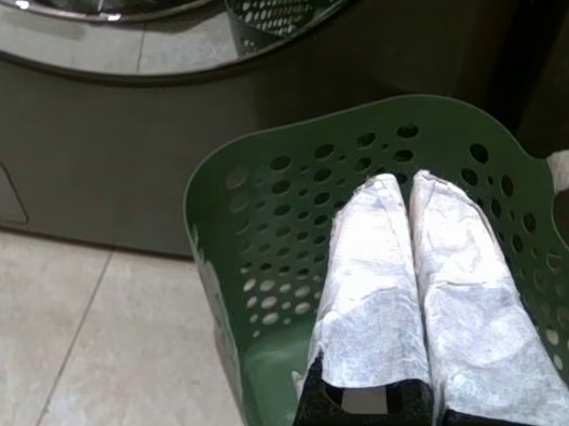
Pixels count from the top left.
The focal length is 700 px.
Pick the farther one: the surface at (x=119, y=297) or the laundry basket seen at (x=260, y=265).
the surface at (x=119, y=297)
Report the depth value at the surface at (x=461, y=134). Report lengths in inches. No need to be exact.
23 in
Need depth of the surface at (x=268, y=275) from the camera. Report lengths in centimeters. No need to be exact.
69 cm
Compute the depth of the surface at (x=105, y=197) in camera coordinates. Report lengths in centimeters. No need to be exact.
77 cm
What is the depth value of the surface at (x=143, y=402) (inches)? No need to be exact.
30 in
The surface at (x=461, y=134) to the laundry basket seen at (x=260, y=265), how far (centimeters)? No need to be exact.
23 cm
